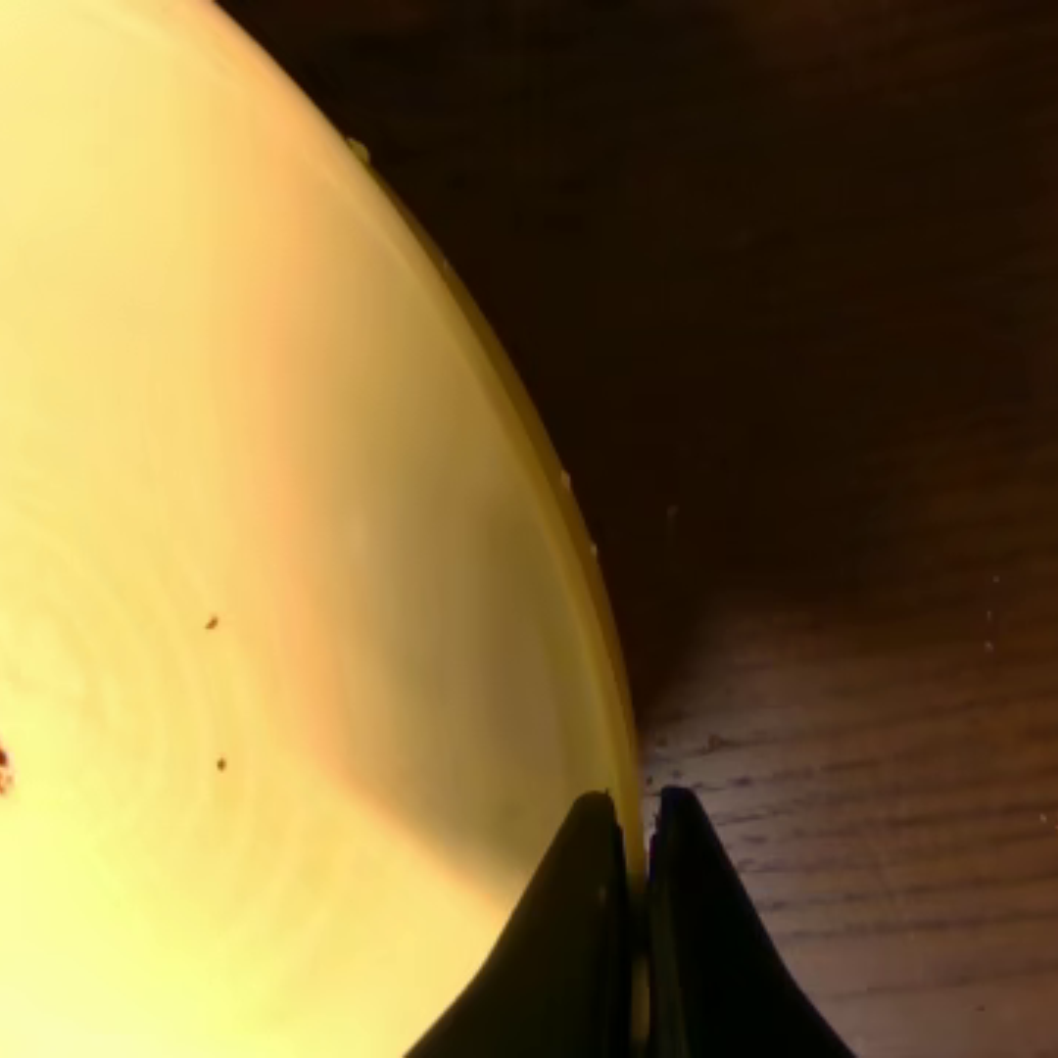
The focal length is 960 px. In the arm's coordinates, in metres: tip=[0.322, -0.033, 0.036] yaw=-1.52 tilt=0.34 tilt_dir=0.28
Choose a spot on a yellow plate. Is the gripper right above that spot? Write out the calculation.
Yellow plate: pixel (54, 245)
Spot straight below the gripper: (650, 730)
Offset right in the picture ≈ -0.066 m
Offset up in the picture ≈ 0.065 m
Picture right, in the arm's axes = (cos(yaw), sin(yaw)) = (cos(-1.52), sin(-1.52)) = (0.051, -0.999)
Picture up, in the arm's axes = (-sin(yaw), cos(yaw)) = (0.999, 0.051)
Move = offset right × picture right + offset up × picture up = -0.066 × (0.051, -0.999) + 0.065 × (0.999, 0.051) = (0.062, 0.069) m
New position = tip + move = (0.322, -0.033) + (0.062, 0.069) = (0.384, 0.036) m
Length of the move = √(0.062² + 0.069²) = 0.093 m
Lined up (within 0.02 m)? 0.093 ≥ 0.02, so no
